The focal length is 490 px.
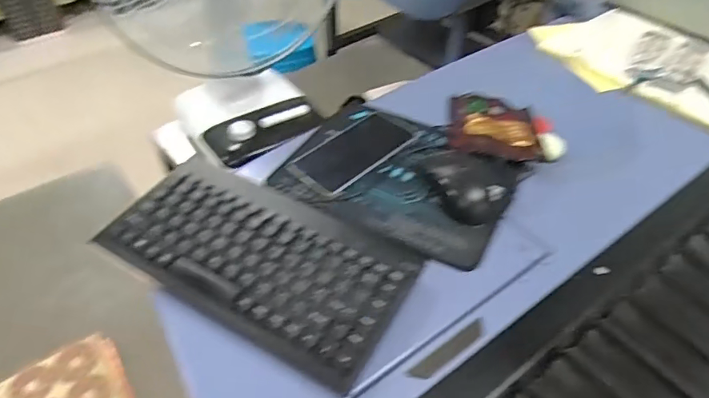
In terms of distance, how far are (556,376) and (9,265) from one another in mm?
956

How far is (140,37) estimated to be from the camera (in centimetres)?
86.8

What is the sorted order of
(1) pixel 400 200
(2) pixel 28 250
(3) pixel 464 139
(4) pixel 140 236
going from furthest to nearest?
1. (2) pixel 28 250
2. (3) pixel 464 139
3. (1) pixel 400 200
4. (4) pixel 140 236

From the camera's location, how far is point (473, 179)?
21.19 inches

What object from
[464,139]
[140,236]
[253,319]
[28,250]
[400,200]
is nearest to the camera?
[253,319]

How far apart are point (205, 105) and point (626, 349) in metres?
0.961

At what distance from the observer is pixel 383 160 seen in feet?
1.934

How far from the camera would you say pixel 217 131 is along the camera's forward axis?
1016mm

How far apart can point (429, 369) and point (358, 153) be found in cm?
28.4

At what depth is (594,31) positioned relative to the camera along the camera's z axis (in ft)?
2.670

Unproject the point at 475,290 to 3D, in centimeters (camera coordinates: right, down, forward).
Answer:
(11.5, 8.7, 46.2)

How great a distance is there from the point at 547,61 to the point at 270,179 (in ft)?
1.620

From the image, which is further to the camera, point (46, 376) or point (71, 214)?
point (71, 214)

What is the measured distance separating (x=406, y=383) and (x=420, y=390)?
0.041 feet

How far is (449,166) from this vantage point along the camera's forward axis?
56.3 cm

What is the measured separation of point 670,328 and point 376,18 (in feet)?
7.039

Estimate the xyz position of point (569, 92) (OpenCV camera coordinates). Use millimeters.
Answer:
(317, -158, 720)

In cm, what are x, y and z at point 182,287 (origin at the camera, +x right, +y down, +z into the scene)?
(-15.4, 7.9, 43.8)

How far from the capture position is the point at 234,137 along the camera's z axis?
0.970m

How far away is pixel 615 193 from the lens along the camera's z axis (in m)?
0.548

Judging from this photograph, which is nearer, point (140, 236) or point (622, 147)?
point (140, 236)

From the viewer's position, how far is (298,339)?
15.93 inches
